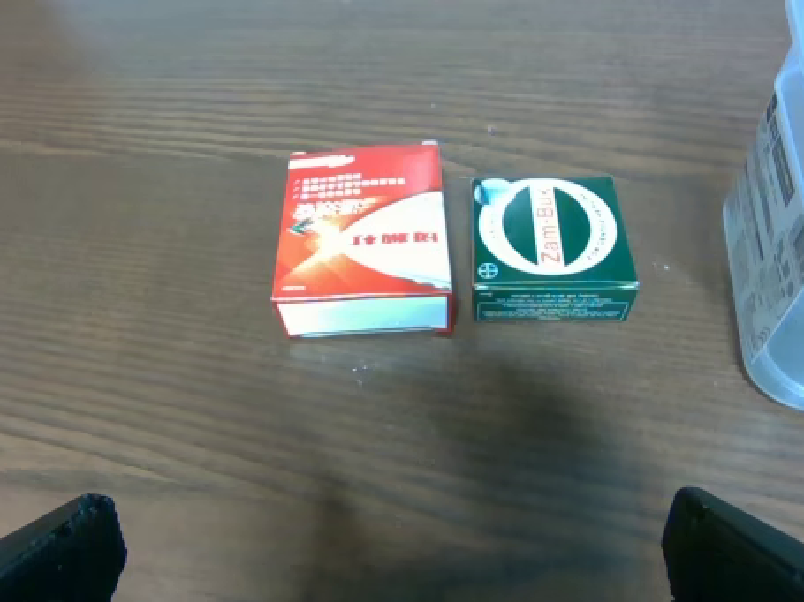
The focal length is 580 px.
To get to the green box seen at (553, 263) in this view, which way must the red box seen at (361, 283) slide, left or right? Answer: right
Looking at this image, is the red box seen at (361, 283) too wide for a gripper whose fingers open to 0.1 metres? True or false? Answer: False
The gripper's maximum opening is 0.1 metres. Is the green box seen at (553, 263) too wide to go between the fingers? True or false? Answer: False
